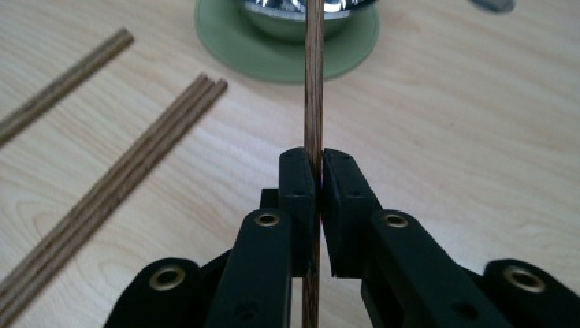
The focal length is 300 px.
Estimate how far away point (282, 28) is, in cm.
21.5
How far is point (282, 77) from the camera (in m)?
0.227
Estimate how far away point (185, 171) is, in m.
0.190
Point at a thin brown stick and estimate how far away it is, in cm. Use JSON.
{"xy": [41, 265], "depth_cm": 16.0}
